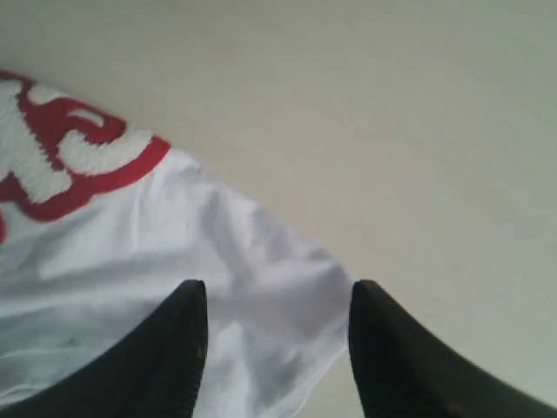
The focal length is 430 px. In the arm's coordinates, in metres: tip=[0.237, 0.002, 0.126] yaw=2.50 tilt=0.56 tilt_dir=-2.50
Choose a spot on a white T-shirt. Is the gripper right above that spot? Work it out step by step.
White T-shirt: at (262, 288)
Going straight down, the gripper lands at: (233, 287)
Error right in the picture ~ 0.018 m
Error up in the picture ~ 0.000 m
Picture right, in the arm's axes = (cos(yaw), sin(yaw)) = (cos(2.50), sin(2.50)) = (-0.801, 0.598)
Picture up, in the arm's axes = (-sin(yaw), cos(yaw)) = (-0.598, -0.801)
Move = error right * picture right + error up * picture up = 0.018 * (-0.801, 0.598) + 0.000 * (-0.598, -0.801) = (-0.014, 0.011) m
Goal = tip + move = (0.237, 0.002) + (-0.014, 0.011) = (0.223, 0.013) m
Length of the move = sqrt((-0.014)**2 + 0.011**2) = 0.018 m
Lined up (within 0.02 m)? 0.018 < 0.02, so yes
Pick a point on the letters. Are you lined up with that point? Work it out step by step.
Letters: at (61, 157)
Going straight down, the gripper lands at: (233, 287)
Error right in the picture ~ -0.101 m
Error up in the picture ~ 0.073 m
Picture right, in the arm's axes = (cos(yaw), sin(yaw)) = (cos(2.50), sin(2.50)) = (-0.801, 0.598)
Picture up, in the arm's axes = (-sin(yaw), cos(yaw)) = (-0.598, -0.801)
Move = error right * picture right + error up * picture up = -0.101 * (-0.801, 0.598) + 0.073 * (-0.598, -0.801) = (0.037, -0.119) m
Goal = tip + move = (0.237, 0.002) + (0.037, -0.119) = (0.274, -0.117) m
Length of the move = sqrt(0.037**2 + (-0.119)**2) = 0.125 m
Lined up (within 0.02 m)? 0.125 >= 0.02, so no
